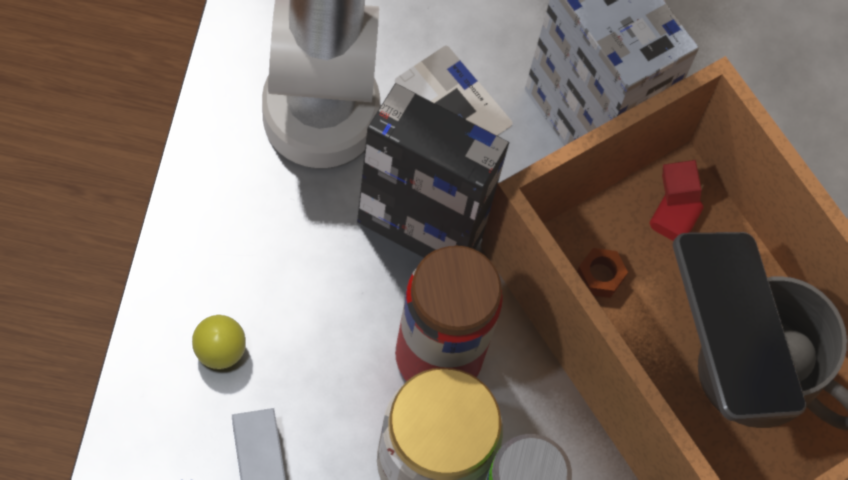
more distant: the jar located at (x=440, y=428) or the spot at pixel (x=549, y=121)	the spot at pixel (x=549, y=121)
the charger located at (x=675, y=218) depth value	1.4 metres
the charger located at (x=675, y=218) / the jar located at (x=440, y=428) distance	0.3 metres
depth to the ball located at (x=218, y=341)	1.3 metres
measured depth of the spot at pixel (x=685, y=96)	1.4 metres
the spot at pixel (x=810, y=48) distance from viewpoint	1.5 metres
